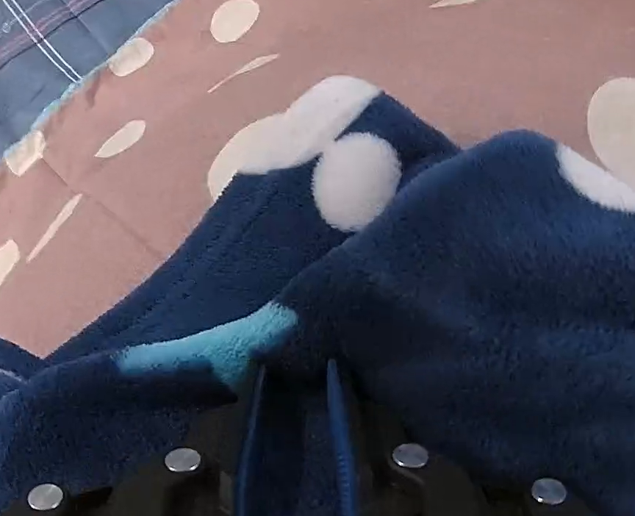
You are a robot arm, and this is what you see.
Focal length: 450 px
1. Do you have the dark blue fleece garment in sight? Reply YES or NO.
YES
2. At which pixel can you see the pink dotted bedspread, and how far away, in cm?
(450, 24), 25.7 centimeters
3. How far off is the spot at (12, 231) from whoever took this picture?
43.1 centimeters
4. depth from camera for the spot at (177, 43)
53.9 centimeters
